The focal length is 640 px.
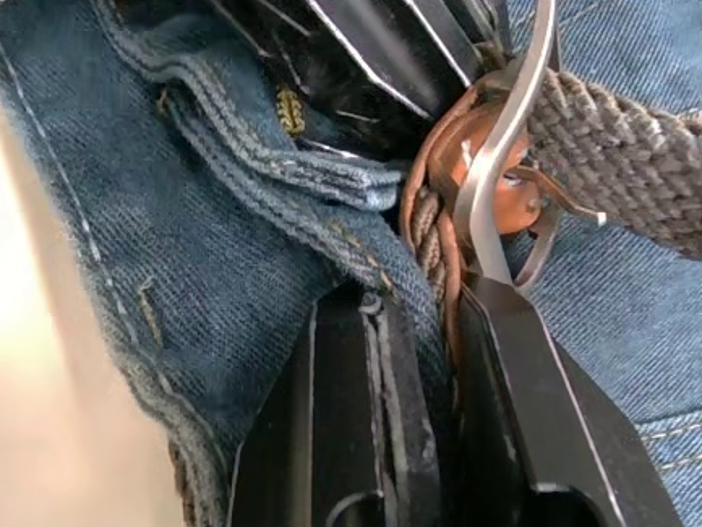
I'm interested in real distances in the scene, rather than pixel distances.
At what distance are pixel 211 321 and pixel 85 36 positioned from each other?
61mm

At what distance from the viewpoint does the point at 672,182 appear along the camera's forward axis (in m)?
0.08

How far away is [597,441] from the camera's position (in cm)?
6.1

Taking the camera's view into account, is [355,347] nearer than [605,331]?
Yes

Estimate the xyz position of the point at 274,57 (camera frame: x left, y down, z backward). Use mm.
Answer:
(11, -29, -90)

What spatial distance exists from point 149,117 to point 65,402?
49 millimetres

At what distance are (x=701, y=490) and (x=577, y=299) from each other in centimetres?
3.7

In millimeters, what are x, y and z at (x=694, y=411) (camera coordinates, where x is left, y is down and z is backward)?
(-59, 25, -106)

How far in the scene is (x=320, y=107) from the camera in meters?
0.09

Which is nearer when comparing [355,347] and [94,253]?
[355,347]

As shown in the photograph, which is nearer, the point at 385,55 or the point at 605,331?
the point at 385,55

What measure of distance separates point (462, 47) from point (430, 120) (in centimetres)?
1.2

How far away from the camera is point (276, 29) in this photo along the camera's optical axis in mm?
87

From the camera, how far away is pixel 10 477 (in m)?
0.10

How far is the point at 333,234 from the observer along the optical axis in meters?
0.09

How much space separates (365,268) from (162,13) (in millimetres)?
55

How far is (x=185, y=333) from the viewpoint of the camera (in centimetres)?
9.3

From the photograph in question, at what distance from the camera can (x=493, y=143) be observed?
87mm

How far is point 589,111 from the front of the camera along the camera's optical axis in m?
0.09

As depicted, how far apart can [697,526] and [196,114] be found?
103mm

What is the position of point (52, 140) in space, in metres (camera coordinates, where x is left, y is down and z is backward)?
(0.051, -0.021, -0.110)
